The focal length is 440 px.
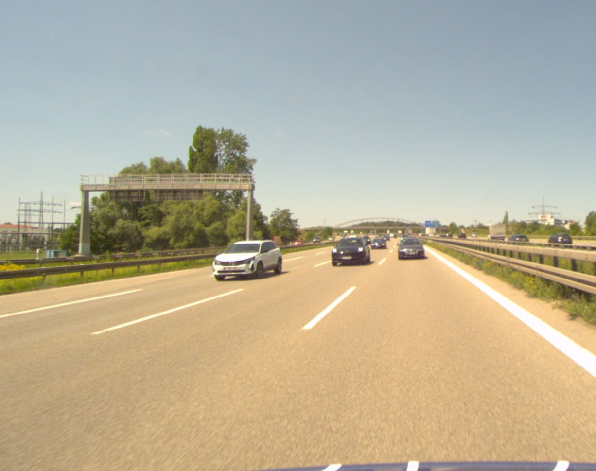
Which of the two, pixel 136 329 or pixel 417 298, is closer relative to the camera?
pixel 136 329

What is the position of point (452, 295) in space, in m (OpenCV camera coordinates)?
(4.15, 1.62, 11.22)

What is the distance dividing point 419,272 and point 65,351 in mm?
13771

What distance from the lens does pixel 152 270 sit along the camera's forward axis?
2727 centimetres

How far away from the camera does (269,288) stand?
16.2m

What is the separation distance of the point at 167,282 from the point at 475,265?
13736 millimetres

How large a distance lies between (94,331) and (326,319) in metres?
4.53

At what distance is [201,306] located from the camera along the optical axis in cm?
1267

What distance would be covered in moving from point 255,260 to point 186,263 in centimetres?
1232

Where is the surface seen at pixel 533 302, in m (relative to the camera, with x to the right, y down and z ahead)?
(5.39, 1.56, 9.19)

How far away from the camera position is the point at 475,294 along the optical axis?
11.2 meters

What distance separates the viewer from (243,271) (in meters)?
19.0

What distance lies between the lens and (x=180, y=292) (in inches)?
659

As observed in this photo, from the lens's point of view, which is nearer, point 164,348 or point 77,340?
point 164,348

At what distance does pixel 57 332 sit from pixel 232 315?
10.6ft

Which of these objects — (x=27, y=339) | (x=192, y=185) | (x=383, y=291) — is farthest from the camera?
(x=192, y=185)

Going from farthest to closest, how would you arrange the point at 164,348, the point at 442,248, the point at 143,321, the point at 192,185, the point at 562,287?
the point at 192,185, the point at 442,248, the point at 143,321, the point at 562,287, the point at 164,348

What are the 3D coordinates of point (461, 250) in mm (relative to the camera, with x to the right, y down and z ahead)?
(11171, 1014, 28443)

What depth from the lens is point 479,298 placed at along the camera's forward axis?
10.4 metres

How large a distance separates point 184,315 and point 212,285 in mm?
7133

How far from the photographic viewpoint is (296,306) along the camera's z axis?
37.4 ft

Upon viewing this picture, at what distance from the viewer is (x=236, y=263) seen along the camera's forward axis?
19077mm

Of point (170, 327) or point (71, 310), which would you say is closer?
point (170, 327)
